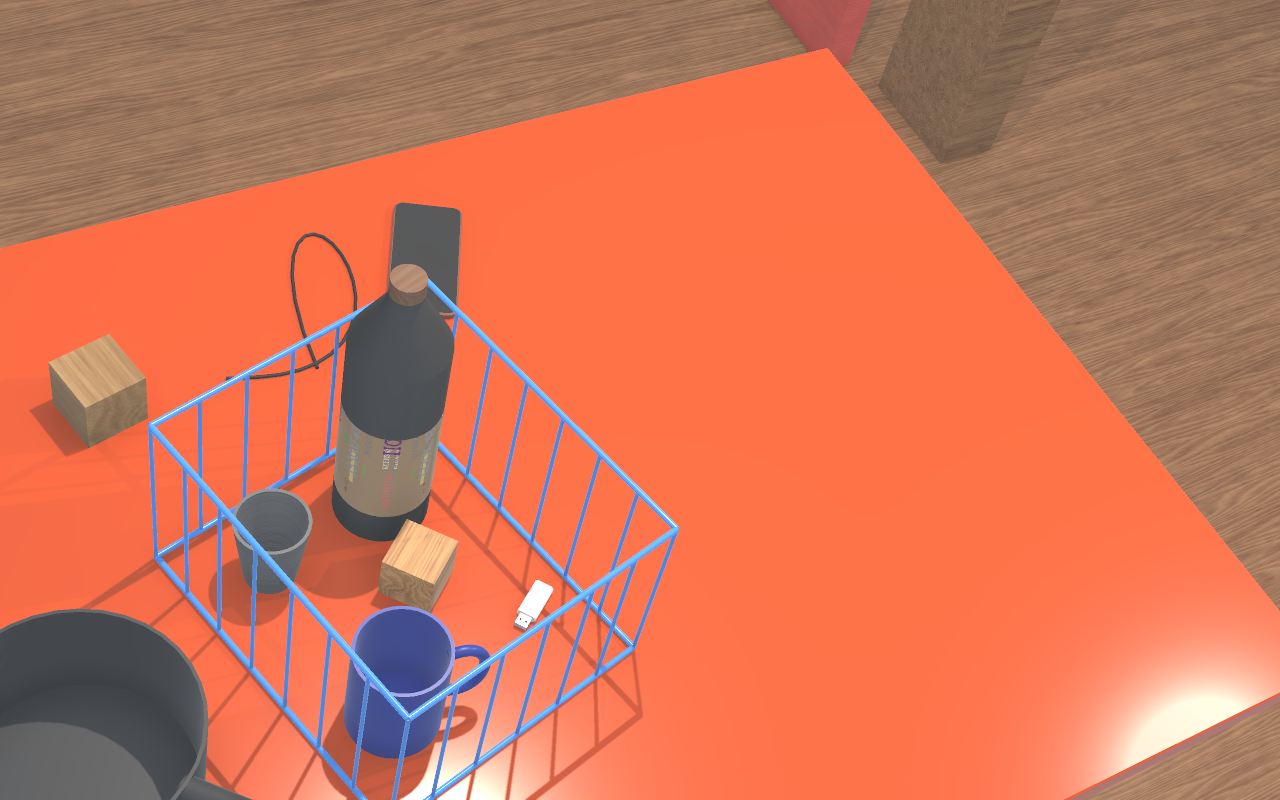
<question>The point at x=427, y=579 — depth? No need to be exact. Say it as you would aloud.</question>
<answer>One hundred fifty-three centimetres</answer>
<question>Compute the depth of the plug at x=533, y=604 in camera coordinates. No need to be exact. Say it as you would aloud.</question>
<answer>One hundred fifty-nine centimetres</answer>
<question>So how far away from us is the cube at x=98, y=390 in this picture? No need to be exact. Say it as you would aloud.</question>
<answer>One hundred fifty-eight centimetres</answer>
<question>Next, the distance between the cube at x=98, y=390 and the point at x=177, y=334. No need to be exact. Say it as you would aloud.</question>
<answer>Fifteen centimetres</answer>
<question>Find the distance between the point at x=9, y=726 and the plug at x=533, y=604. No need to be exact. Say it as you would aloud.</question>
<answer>Forty-five centimetres</answer>
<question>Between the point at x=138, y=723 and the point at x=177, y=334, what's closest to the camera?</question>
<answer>The point at x=138, y=723</answer>
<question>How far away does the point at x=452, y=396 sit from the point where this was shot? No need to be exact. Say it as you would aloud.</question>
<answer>One hundred seventy-two centimetres</answer>
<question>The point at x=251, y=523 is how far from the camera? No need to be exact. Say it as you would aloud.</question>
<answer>One hundred fifty-four centimetres</answer>
